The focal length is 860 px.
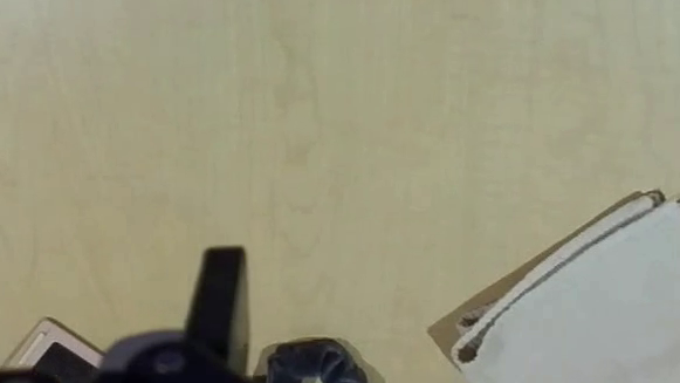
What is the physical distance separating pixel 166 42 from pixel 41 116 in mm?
126

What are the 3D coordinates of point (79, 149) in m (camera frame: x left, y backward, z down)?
(0.208, -0.681, -0.034)

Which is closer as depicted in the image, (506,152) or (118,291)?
(506,152)

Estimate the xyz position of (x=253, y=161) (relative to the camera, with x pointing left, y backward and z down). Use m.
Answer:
(0.068, -0.665, -0.024)

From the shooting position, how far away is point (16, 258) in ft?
2.415

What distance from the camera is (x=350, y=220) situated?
67.8 centimetres

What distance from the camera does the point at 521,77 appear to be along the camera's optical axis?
1.989ft

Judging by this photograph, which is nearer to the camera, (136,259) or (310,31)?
(310,31)

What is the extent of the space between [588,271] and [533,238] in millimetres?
49

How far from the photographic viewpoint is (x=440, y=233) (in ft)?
2.205

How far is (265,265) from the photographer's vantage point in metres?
0.707

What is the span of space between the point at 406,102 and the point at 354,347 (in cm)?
22.9

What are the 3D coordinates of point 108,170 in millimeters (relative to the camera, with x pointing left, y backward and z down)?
(186, -686, -17)

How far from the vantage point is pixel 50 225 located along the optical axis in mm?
716

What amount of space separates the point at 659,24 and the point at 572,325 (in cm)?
24.4

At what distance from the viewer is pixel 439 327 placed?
0.713 m

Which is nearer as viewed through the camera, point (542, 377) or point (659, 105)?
point (659, 105)

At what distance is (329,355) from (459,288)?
0.415ft

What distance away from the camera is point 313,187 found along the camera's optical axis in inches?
26.32

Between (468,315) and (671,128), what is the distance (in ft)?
0.706

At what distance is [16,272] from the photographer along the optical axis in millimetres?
742
